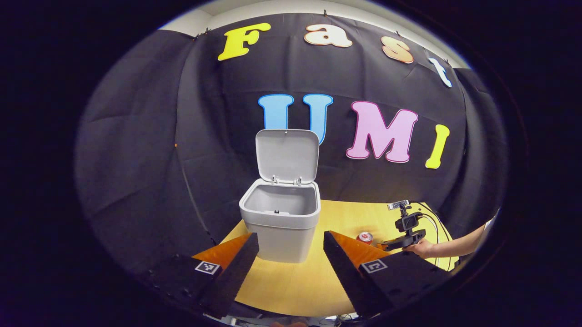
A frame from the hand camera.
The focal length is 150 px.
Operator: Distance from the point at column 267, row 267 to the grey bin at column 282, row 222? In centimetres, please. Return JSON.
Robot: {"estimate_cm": 28.0}
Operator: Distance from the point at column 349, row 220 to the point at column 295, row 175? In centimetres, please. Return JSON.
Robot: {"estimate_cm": 43.1}
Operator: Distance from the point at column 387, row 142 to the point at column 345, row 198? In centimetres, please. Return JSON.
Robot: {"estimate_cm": 42.9}
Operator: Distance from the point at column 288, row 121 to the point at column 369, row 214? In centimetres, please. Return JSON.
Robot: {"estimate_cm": 69.2}
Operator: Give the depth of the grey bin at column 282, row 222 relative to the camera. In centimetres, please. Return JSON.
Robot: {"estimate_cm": 32.7}
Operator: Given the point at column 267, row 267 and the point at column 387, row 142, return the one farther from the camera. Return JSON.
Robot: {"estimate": "point at column 387, row 142"}
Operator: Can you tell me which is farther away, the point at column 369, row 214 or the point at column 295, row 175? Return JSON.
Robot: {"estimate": "point at column 369, row 214"}
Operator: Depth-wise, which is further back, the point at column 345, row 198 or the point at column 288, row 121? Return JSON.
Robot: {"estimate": "point at column 345, row 198"}
